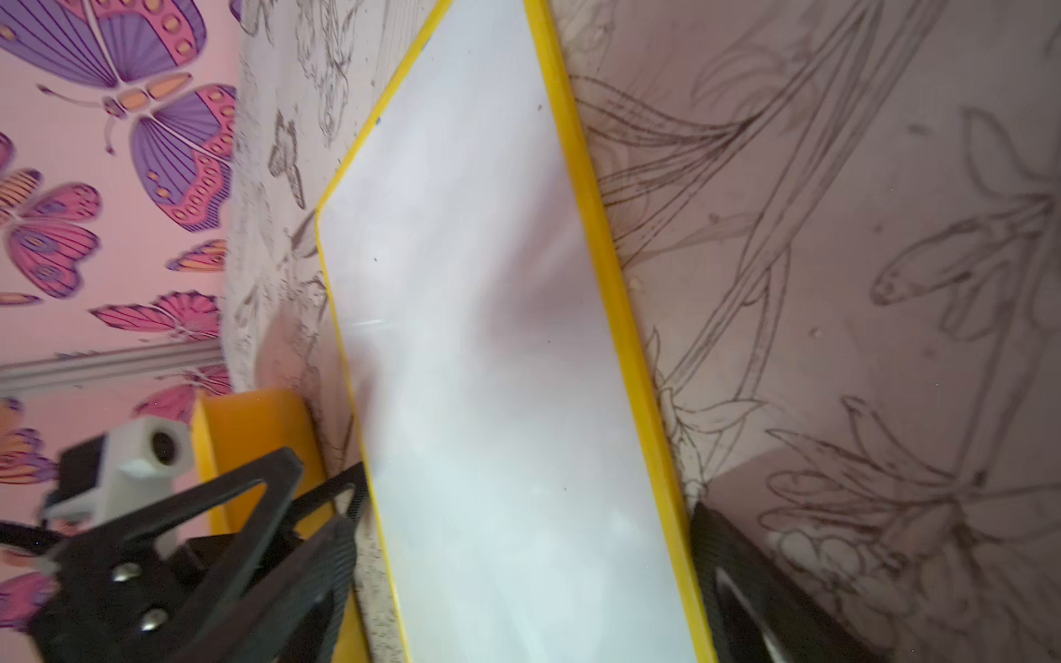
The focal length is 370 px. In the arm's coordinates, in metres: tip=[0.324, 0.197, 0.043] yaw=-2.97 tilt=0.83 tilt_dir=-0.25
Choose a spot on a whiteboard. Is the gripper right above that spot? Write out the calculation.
Whiteboard: pixel (528, 560)
Going straight down, the gripper lands at: (594, 487)
Error right in the picture ≈ -0.027 m
Error up in the picture ≈ -0.038 m
Picture right, in the arm's axes = (cos(yaw), sin(yaw)) = (cos(-2.97), sin(-2.97)) = (-0.985, -0.171)
Picture up, in the arm's axes = (-sin(yaw), cos(yaw)) = (0.171, -0.985)
Move = error right × picture right + error up × picture up = -0.027 × (-0.985, -0.171) + (-0.038) × (0.171, -0.985) = (0.020, 0.042) m
New position = tip + move = (0.324, 0.197) + (0.020, 0.042) = (0.344, 0.239) m
Length of the move = √(0.020² + 0.042²) = 0.047 m
Lined up (within 0.02 m)? 0.047 ≥ 0.02, so no
